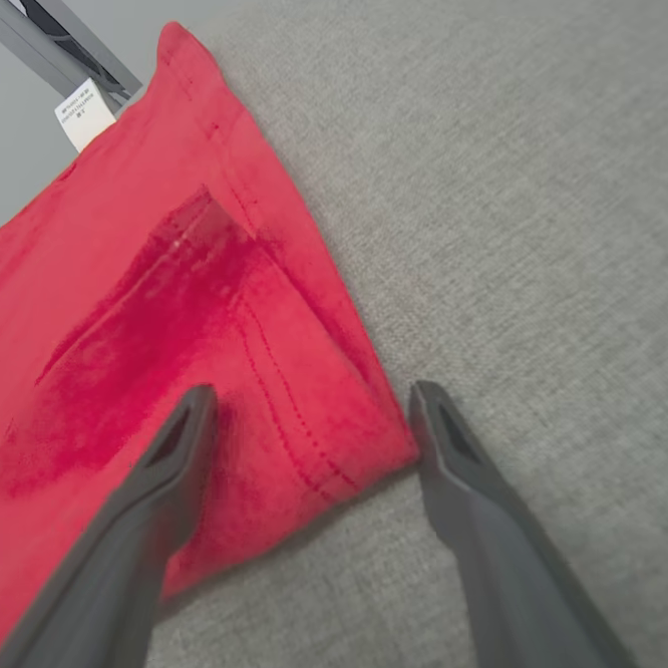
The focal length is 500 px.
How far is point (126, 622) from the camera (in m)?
0.063
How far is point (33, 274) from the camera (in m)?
0.218
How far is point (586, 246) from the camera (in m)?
0.091
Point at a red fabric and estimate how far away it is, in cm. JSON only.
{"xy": [153, 286], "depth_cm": 11.9}
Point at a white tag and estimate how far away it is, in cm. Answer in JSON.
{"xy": [82, 112], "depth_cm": 24.1}
